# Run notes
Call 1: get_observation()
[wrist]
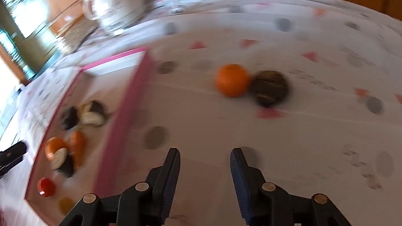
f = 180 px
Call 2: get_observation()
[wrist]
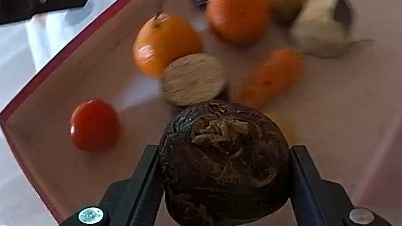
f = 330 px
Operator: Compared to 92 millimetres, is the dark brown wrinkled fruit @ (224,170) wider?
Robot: no
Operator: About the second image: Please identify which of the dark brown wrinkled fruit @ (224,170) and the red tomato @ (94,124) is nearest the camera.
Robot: The dark brown wrinkled fruit is the nearer one.
